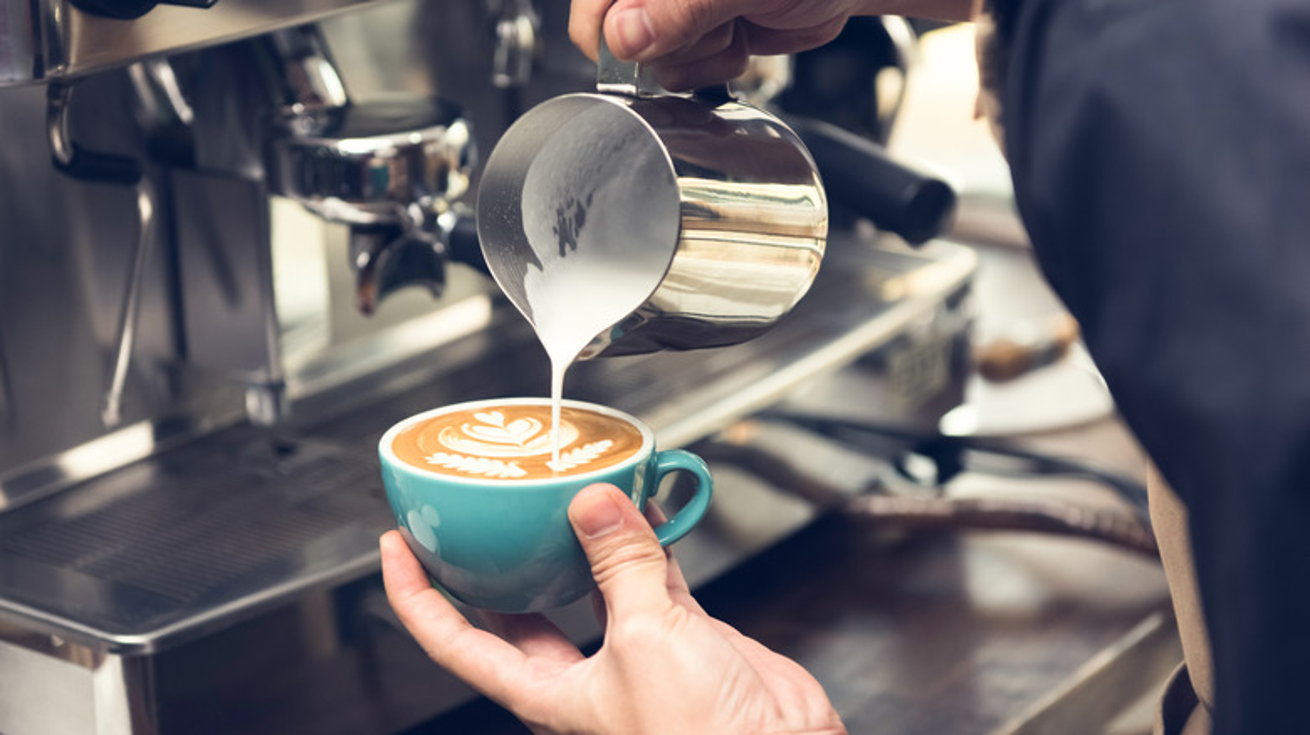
- Please give distance of the spot at (882, 549) from the cup rim at (513, 484). [millimetres]
- about 481 millimeters
- does the camera sit more than 400 millimeters from the stainless steel milk pitcher
Return a boolean.
- true
- So how far away from us is the teal coffee cup in this picture in millimetres?
- about 786 millimeters
